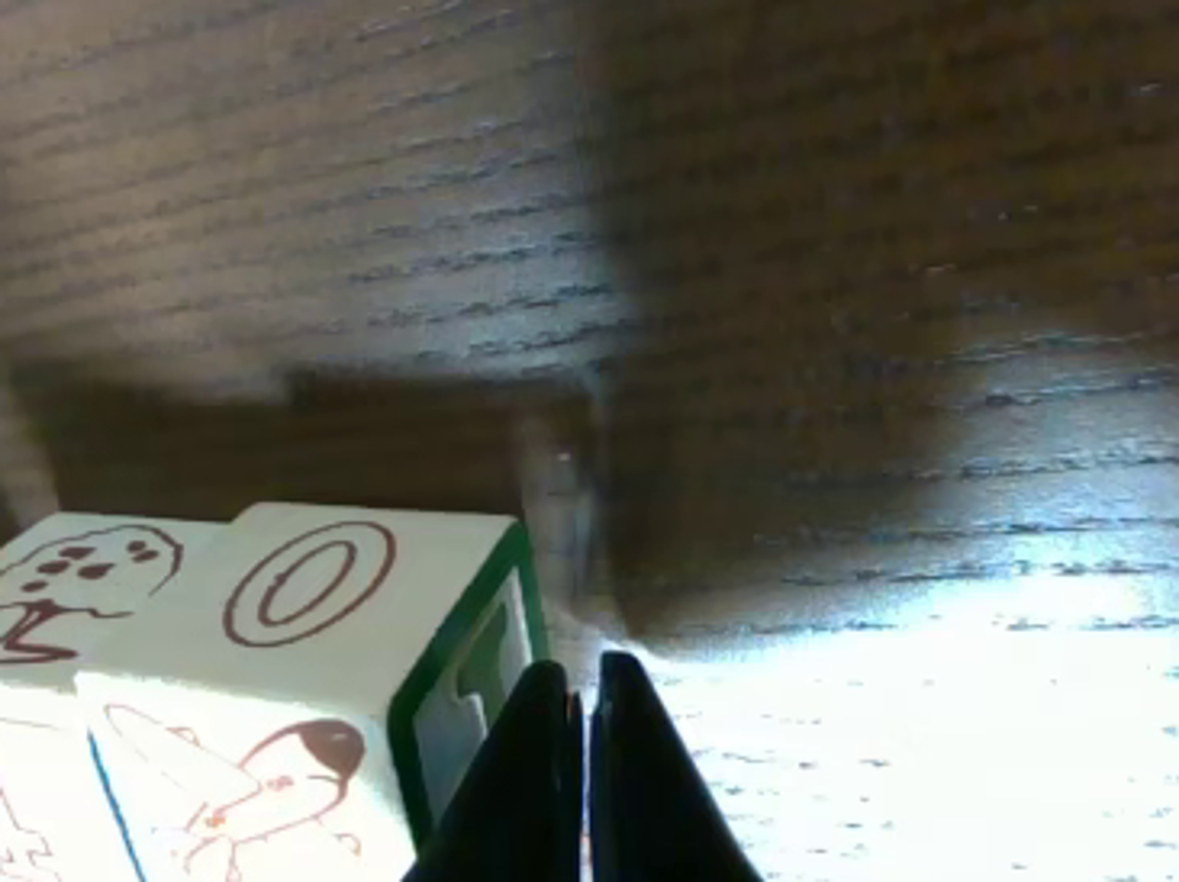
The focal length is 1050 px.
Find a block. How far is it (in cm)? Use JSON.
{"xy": [297, 690], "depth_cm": 8.2}
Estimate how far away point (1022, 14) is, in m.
0.07
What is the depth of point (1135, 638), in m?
0.09
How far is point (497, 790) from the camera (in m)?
0.07
